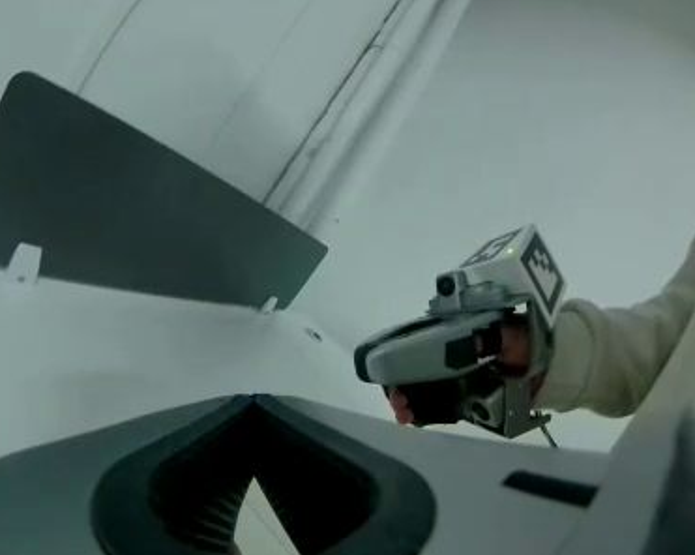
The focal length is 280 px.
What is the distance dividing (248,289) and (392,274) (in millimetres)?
490

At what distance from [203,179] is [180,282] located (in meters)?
0.21

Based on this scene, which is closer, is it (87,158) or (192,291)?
(87,158)

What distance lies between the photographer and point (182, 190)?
1.187 ft

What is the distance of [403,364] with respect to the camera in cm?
18.3

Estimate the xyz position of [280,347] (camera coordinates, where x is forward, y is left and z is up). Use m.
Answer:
(0.670, 0.157, -0.174)

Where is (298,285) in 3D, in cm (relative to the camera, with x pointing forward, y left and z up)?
(86.6, 14.7, -2.6)

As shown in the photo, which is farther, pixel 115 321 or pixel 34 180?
pixel 115 321

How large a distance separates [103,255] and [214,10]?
1.510ft

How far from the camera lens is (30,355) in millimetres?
170

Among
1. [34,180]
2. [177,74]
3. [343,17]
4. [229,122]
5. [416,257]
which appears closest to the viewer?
[34,180]

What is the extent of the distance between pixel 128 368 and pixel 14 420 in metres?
0.16

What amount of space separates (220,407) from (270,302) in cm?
69.8

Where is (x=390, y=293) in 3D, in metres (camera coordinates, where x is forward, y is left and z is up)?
(0.961, -0.141, -0.052)

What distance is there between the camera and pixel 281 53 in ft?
1.63

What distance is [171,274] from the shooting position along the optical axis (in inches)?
17.21

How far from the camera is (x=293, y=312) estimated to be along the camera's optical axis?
0.98 meters

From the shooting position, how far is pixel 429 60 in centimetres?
88.9

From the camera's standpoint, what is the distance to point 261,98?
1.720ft

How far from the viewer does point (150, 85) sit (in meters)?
0.32

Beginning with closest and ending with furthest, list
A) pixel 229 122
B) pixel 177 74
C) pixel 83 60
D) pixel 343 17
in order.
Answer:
pixel 83 60 → pixel 177 74 → pixel 229 122 → pixel 343 17

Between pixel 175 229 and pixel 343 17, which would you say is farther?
pixel 343 17

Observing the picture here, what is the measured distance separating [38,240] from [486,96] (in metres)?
1.33
